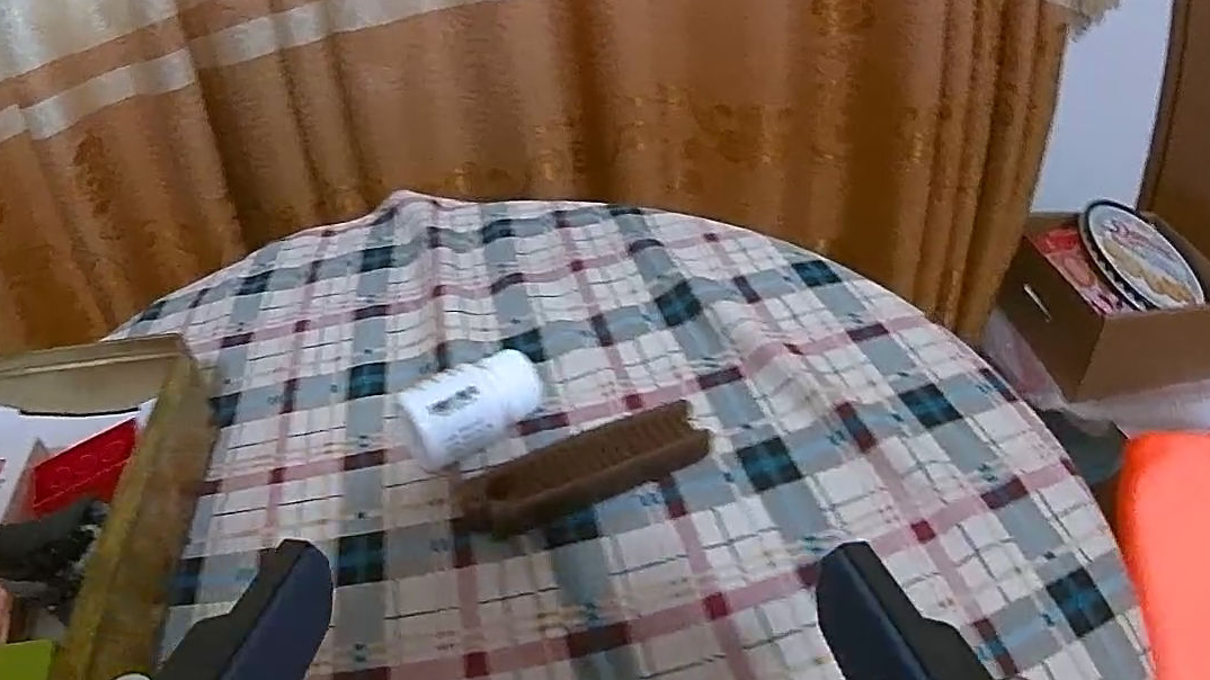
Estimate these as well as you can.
If someone accidentally deleted half the image and the part of the cardboard box near (1127, 304) survived, which half went, right or left? -> left
Of two statements, 'the cardboard box near (1127, 304) is left of the centre' and 'the cardboard box near (1127, 304) is right of the centre', which is true, the first or the second? -> the second
Tapping the tray near (135, 518) on its left edge sends it which way, toward the centre or away from the centre of the image? -> toward the centre
